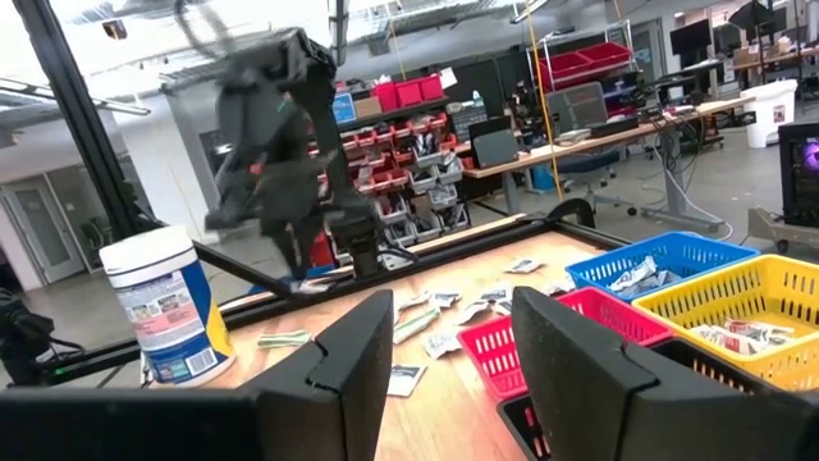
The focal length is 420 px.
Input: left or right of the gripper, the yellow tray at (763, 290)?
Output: right
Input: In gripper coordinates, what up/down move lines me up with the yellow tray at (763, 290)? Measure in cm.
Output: 13.1cm down
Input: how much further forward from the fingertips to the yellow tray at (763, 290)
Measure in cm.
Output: about 25.1cm
